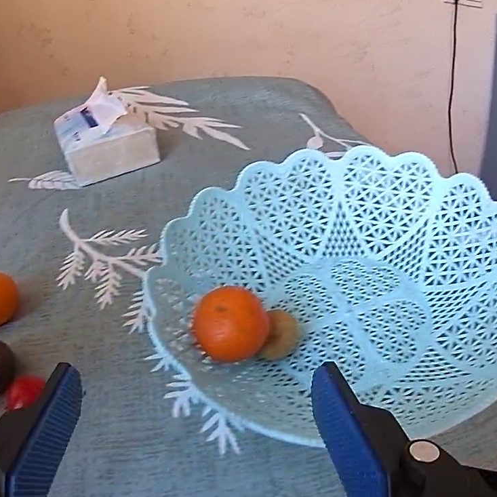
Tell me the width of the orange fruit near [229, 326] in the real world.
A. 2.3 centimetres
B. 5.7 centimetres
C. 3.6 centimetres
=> C
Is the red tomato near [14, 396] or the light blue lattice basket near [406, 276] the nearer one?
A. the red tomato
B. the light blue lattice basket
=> A
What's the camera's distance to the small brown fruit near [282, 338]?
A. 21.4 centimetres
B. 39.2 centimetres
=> A
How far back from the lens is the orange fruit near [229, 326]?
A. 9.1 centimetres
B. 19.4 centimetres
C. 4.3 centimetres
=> B
